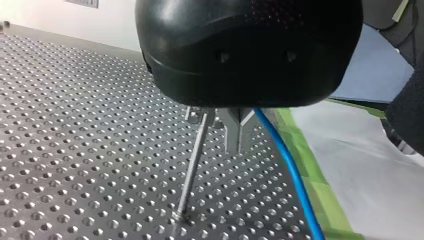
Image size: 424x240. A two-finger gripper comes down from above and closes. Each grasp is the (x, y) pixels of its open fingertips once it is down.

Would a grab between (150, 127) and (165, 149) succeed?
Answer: No

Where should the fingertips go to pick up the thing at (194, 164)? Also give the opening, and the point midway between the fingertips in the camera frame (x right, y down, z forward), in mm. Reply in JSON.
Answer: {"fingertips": [[194, 133], [213, 153]], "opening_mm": 31, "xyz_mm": [-10, 11, 256]}

